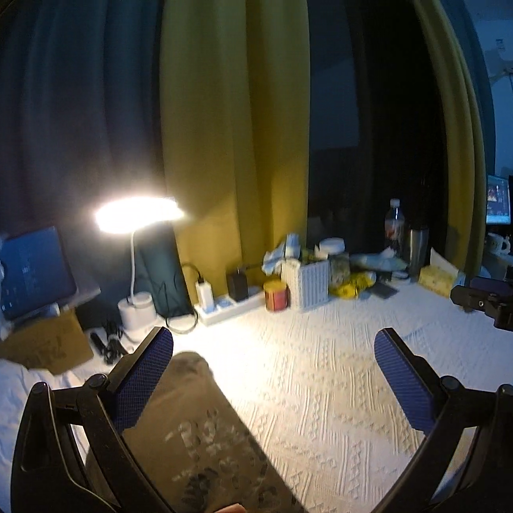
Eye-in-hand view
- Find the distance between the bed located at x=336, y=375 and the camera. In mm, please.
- Approximately 370 mm
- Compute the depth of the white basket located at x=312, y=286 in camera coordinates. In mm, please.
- Approximately 571 mm
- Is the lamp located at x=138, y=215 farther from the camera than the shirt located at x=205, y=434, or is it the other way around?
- The lamp
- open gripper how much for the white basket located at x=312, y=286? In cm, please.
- Approximately 10.2 cm
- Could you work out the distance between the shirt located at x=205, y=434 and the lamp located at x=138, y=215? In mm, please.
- Approximately 354 mm
